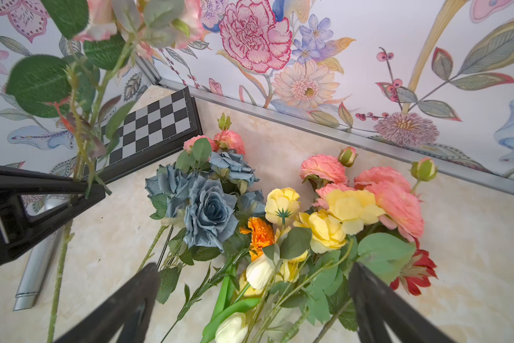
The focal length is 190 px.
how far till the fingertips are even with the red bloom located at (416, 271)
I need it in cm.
The red bloom located at (416, 271) is 9.7 cm ahead.
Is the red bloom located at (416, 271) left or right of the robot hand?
Right!
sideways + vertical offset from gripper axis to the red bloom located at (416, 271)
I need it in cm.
The alignment correction needed for the red bloom located at (416, 271) in the tool frame is 19.8 cm to the right and 12.4 cm down.
